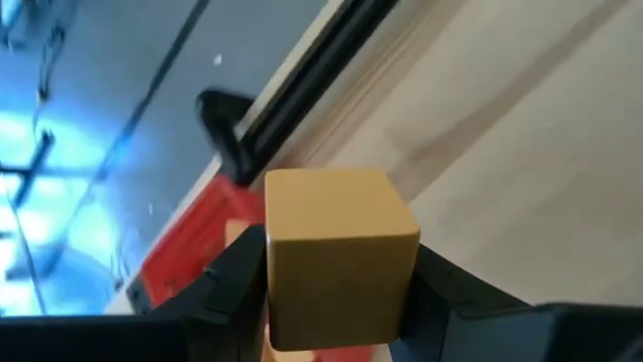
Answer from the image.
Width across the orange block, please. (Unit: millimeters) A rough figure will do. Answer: 30
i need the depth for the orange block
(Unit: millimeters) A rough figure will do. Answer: 72
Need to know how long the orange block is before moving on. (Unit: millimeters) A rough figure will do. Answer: 43
